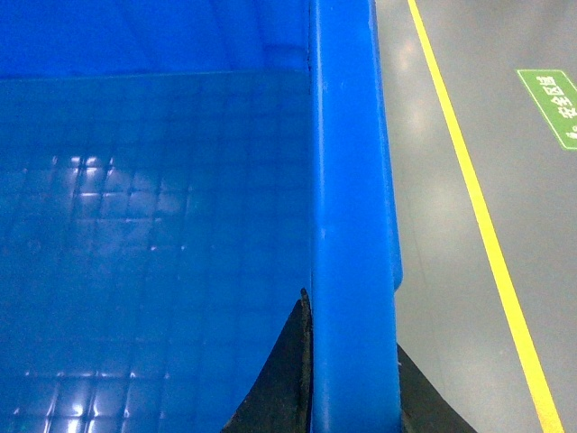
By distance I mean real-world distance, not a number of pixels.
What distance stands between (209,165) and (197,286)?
0.089 meters

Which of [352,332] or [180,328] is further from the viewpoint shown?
[180,328]

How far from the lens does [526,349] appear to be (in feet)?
3.788

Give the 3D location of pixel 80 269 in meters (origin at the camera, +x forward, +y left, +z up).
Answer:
(0.245, 0.146, -0.032)

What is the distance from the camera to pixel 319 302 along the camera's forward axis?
7.1 centimetres

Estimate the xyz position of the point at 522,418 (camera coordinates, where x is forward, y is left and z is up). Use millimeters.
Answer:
(1062, -678, -581)

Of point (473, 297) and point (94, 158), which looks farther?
point (473, 297)

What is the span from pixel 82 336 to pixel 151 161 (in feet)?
0.424

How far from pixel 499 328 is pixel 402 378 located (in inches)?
52.46

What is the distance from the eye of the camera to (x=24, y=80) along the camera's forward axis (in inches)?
11.57

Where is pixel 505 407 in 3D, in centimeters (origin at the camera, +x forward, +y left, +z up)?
(107.4, -63.5, -55.6)

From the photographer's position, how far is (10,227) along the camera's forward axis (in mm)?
258

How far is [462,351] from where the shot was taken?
113.2 cm

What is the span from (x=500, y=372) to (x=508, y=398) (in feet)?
0.243

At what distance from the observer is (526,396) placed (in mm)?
1088

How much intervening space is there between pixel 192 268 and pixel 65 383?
10.3cm

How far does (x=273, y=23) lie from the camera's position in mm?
233

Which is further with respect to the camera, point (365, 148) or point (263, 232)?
point (263, 232)

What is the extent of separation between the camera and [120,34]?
0.249 meters

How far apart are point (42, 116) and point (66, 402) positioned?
21.6cm

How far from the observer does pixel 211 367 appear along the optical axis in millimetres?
217

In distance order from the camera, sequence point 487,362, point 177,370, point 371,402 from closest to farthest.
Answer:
point 371,402 → point 177,370 → point 487,362

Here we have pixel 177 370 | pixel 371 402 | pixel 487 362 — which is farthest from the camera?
pixel 487 362
